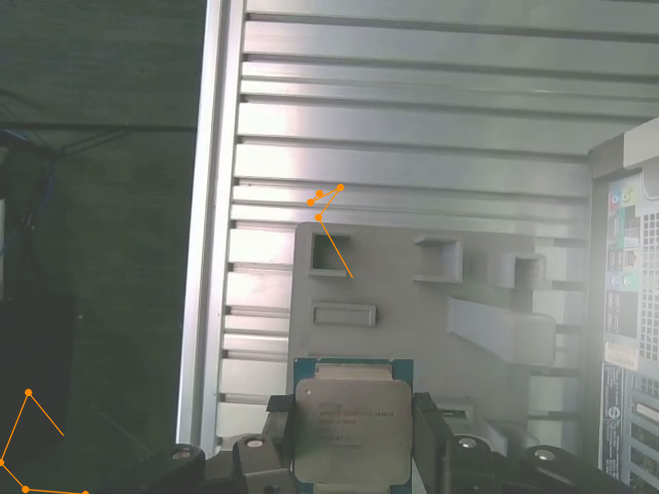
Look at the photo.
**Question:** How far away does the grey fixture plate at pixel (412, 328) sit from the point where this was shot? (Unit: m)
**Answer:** 0.366 m.

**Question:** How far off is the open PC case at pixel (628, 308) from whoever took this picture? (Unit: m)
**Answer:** 0.327 m.

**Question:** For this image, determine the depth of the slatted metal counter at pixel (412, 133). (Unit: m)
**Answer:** 0.381 m.

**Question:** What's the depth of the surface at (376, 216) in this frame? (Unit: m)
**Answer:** 0.379 m.

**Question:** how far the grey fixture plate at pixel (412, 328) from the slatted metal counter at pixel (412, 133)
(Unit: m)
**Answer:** 0.179 m.

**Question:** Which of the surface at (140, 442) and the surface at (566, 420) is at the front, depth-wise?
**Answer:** The surface at (566, 420).

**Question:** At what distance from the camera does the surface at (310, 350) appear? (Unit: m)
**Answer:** 0.364 m.

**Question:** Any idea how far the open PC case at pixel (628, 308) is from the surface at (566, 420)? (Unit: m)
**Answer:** 0.119 m.

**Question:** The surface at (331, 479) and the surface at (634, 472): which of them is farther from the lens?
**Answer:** The surface at (634, 472).

